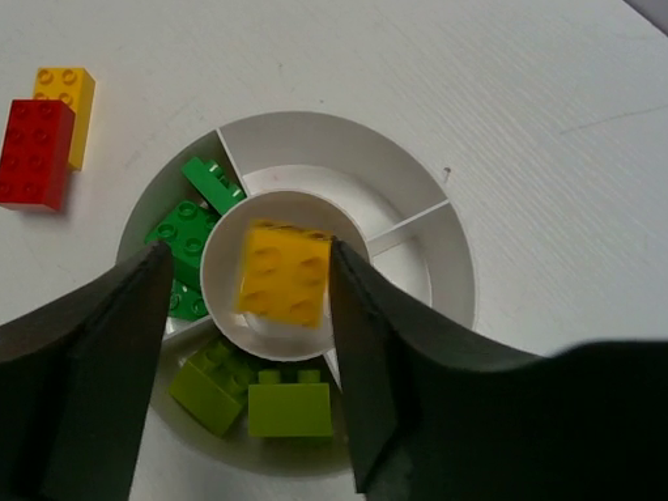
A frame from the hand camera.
Prompt: With one ping from a sonar on the camera, would it pick up the echo off the red lego at (30,182) after the one off the orange-yellow brick at (286,257)?
a. yes b. no
Response: a. yes

Prompt: If the arms must not cross, with one working from the image's left and the other from its right, which object goes to the left arm, the orange-yellow brick at (286,257) or the red lego at (30,182)?
a. the orange-yellow brick b. the red lego
Response: b. the red lego

Prompt: Making a two-panel strip of the red lego at (30,182) and the orange-yellow brick at (286,257) arranged as they are in the photo, which panel goes on the left, the red lego at (30,182) or the orange-yellow brick at (286,257)?
a. the red lego b. the orange-yellow brick
Response: a. the red lego

